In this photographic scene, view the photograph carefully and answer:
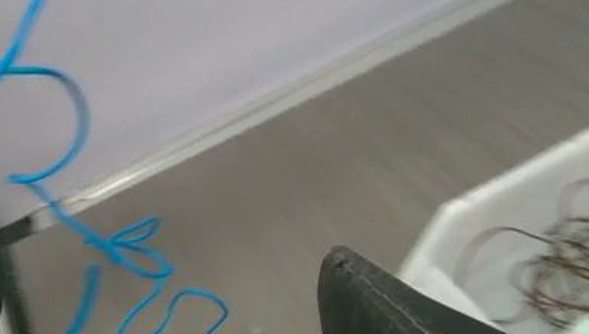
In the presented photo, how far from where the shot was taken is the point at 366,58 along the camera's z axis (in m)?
0.741

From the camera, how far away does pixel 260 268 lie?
1.823 ft

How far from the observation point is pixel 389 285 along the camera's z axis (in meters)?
0.118

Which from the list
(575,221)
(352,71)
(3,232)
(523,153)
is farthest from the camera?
(352,71)

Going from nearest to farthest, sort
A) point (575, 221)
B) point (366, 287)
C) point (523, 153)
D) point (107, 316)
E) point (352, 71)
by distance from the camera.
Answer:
point (366, 287) < point (575, 221) < point (107, 316) < point (523, 153) < point (352, 71)

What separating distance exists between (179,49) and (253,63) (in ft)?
0.316

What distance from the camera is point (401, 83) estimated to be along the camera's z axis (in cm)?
69.8

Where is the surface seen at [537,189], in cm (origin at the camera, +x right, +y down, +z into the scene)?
(16.5, 1.6, 49.8)

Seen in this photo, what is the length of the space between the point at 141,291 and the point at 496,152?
328 mm

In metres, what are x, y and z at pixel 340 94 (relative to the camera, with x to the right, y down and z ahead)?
(0.043, -0.074, 0.701)

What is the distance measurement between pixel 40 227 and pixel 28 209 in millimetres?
48

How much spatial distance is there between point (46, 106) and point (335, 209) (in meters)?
0.315

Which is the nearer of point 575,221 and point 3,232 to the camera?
point 575,221

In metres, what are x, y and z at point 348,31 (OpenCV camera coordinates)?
(0.059, -0.159, 0.807)

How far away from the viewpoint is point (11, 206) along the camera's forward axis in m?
0.687

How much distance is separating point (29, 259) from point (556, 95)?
1.672 feet

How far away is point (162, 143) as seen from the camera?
28.49 inches

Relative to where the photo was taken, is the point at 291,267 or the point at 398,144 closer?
the point at 291,267

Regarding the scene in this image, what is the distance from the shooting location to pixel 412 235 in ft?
1.831

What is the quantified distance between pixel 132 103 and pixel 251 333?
31.5 centimetres

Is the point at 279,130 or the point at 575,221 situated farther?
the point at 279,130

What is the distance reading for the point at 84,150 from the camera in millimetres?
712

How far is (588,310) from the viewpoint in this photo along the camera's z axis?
0.487 meters
